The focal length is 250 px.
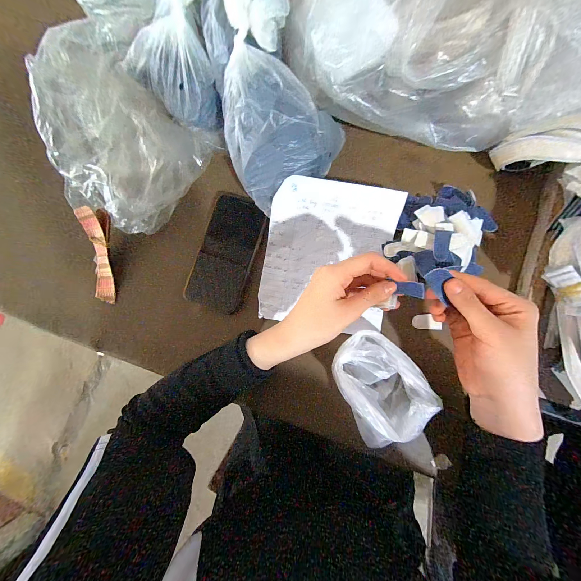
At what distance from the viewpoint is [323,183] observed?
322 millimetres

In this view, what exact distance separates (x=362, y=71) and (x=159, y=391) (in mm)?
419

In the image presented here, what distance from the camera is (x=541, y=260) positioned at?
29.9 cm

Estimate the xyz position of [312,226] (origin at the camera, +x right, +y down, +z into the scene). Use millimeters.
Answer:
(31, -88, 340)

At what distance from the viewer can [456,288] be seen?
0.734 feet

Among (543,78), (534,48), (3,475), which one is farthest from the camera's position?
(3,475)

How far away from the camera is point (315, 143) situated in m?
0.30

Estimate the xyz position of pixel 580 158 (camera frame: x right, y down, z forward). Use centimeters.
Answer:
(30.9, -14.1, 26.3)

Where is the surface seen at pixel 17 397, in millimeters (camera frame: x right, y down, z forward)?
(-1227, 481, 1108)

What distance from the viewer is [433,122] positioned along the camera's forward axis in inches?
12.17

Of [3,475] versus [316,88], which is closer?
[316,88]

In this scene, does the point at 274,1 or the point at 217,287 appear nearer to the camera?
the point at 274,1

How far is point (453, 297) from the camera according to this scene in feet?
0.74

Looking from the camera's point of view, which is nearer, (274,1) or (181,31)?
(274,1)

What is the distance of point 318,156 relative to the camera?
308 millimetres

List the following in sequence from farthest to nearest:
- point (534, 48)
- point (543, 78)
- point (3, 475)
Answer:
1. point (3, 475)
2. point (543, 78)
3. point (534, 48)

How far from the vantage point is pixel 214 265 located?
37.0cm

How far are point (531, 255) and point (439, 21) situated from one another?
0.906 feet

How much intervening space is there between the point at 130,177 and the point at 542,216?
528mm

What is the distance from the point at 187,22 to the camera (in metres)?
0.27

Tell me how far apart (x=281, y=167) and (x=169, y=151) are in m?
0.15

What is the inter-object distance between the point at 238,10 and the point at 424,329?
0.41 m

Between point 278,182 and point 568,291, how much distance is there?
345 millimetres
